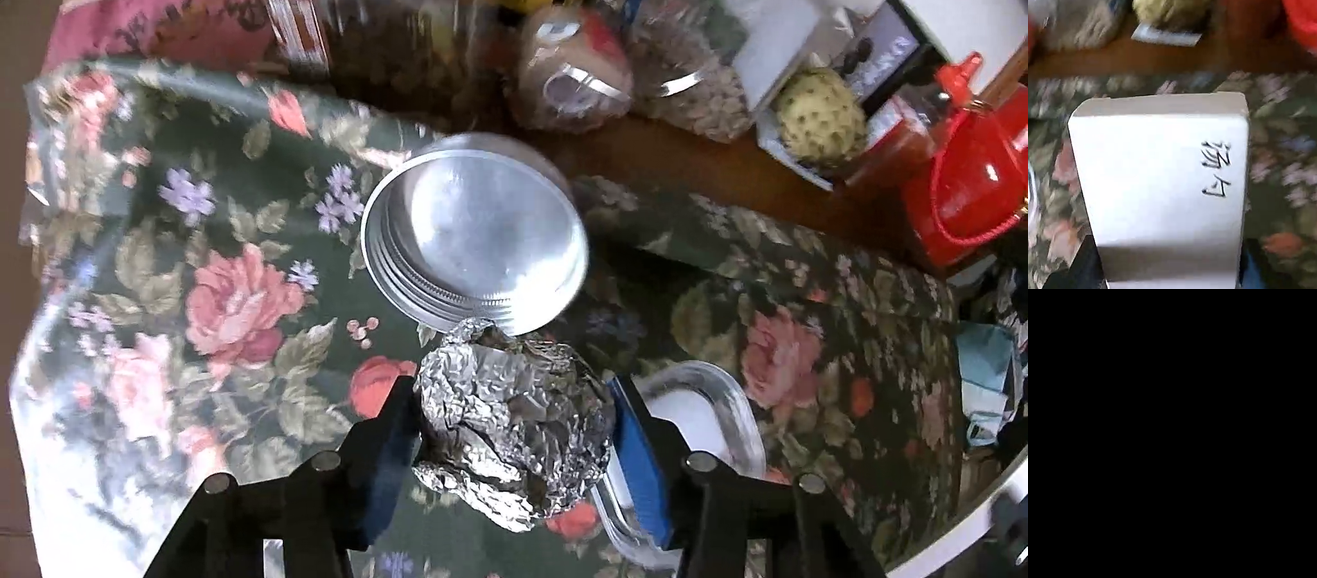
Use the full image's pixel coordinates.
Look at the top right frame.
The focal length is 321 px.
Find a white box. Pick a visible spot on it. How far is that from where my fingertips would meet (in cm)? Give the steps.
Where the fingertips would meet: at (1169, 254), depth ≈ 12.9 cm
White box: at (1167, 217), depth ≈ 9.7 cm
Forward = object depth - fingertip depth = 9.7 - 12.9 = -3.2 cm
Right of the fingertips ≈ -0.1 cm
Down from the fingertips ≈ -2.1 cm
Total distance = √(forward² + right² + down²) = √((-3.2)² + (-0.1)² + (-2.1)²) = 3.8 cm
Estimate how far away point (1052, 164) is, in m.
0.256
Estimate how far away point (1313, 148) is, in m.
0.221
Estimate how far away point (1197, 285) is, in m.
0.109
